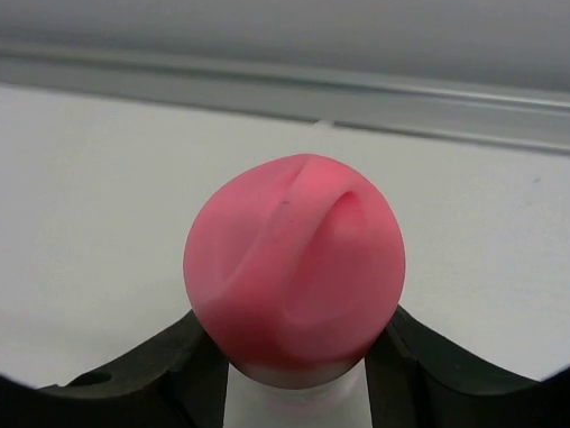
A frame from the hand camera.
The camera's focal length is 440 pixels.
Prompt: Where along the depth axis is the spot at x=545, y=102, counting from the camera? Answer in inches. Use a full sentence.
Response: From the lens, the spot at x=545, y=102 is about 9.7 in away.

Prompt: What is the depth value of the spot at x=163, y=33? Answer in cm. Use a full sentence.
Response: In camera coordinates, the spot at x=163, y=33 has a depth of 32.3 cm.

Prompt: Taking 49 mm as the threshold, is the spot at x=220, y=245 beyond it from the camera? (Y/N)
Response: Y

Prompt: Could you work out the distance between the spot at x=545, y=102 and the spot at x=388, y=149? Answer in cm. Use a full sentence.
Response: Measured in 3D, the distance from the spot at x=545, y=102 to the spot at x=388, y=149 is 9.8 cm.

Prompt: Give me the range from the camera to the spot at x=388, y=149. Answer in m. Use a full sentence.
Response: The distance from the camera to the spot at x=388, y=149 is 0.236 m.

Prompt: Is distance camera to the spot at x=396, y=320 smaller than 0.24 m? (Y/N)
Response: Y

